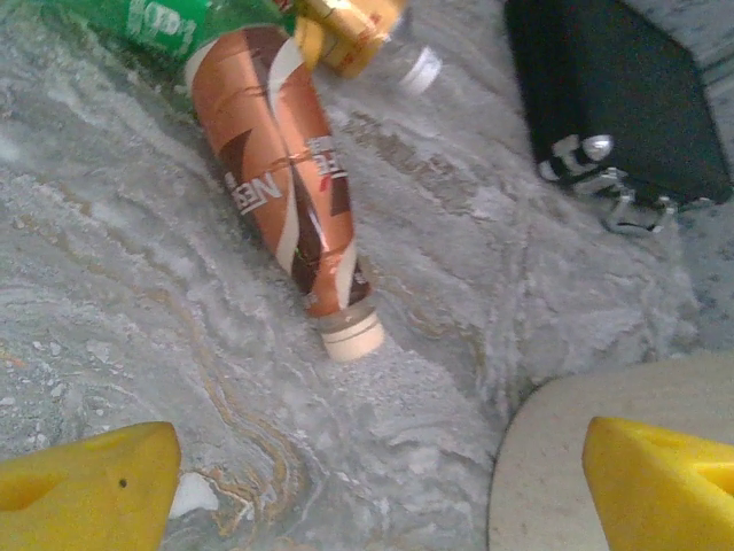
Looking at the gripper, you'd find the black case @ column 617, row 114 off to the right in this shot.
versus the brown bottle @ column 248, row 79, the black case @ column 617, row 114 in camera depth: farther
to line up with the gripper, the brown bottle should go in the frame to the right.
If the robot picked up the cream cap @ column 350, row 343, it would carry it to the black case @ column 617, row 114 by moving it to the right in the frame.
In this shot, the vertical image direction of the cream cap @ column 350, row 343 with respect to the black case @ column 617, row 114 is down.
